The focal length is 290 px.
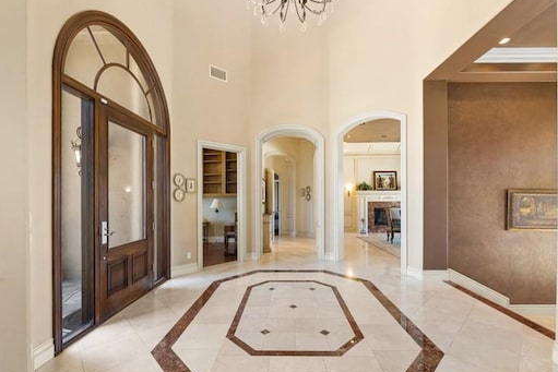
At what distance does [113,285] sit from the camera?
3.45m

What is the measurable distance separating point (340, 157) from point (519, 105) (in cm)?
320

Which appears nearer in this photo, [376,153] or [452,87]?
[452,87]

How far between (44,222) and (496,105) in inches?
258

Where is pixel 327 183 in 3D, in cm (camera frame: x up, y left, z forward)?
(6, -103, 613)

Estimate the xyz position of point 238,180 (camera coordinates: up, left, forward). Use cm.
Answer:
(13, 86, 608)

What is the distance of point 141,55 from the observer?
4003 millimetres

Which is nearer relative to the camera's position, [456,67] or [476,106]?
[456,67]

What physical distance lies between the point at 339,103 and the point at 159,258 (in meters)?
4.55

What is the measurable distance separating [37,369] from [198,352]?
1.25 metres

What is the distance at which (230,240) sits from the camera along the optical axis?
844cm

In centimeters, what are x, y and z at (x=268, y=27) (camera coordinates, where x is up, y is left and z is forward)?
(354, 24, 621)

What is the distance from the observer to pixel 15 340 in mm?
1845

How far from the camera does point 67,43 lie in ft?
8.49

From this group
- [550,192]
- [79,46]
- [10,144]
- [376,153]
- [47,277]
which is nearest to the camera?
[10,144]

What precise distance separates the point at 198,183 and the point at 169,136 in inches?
39.4

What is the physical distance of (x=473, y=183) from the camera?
4.98 m

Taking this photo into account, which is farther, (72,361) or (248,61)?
(248,61)

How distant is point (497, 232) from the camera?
16.4 feet

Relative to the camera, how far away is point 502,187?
497cm

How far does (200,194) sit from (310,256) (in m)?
2.89

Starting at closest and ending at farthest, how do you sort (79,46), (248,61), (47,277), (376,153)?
(47,277)
(79,46)
(248,61)
(376,153)

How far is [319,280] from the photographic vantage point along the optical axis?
4762 mm
